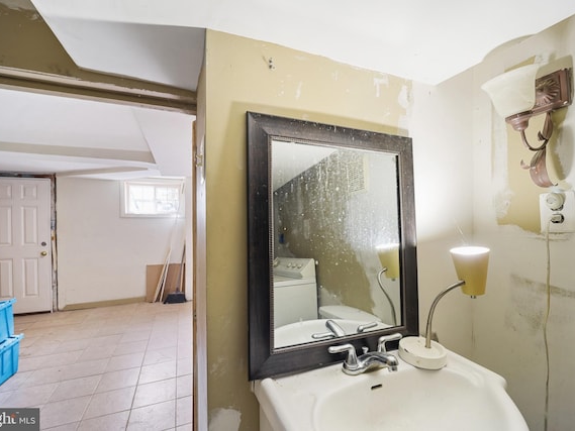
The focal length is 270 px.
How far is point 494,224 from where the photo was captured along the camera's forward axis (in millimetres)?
1150

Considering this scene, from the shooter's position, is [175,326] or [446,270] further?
[175,326]

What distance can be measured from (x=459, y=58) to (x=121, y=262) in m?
4.87

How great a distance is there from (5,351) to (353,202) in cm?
308

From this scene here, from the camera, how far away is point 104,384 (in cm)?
224

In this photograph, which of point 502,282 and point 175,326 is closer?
point 502,282

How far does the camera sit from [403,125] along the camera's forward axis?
113cm

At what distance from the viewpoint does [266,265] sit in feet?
2.77

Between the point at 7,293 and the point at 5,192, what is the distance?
1.41 meters

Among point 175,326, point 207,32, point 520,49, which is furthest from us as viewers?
point 175,326

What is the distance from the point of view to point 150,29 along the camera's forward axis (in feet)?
2.80

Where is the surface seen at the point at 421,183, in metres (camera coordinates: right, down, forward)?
(0.59, -0.14, 1.15)

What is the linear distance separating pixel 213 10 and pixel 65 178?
455 centimetres

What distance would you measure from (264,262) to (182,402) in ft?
6.19

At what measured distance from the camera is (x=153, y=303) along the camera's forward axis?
4358 mm

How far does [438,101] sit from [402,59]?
12.2 inches

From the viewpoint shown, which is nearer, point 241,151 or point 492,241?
point 241,151

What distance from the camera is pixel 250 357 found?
0.81 metres

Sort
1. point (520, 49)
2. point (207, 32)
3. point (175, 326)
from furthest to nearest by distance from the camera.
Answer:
1. point (175, 326)
2. point (520, 49)
3. point (207, 32)

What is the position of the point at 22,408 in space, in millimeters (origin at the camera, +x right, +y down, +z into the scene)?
(-1855, 1354, 1903)

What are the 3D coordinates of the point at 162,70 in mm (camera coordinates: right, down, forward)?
(-506, -590, 1087)

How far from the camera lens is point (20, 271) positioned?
383cm

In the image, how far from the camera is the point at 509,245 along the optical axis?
3.57 ft
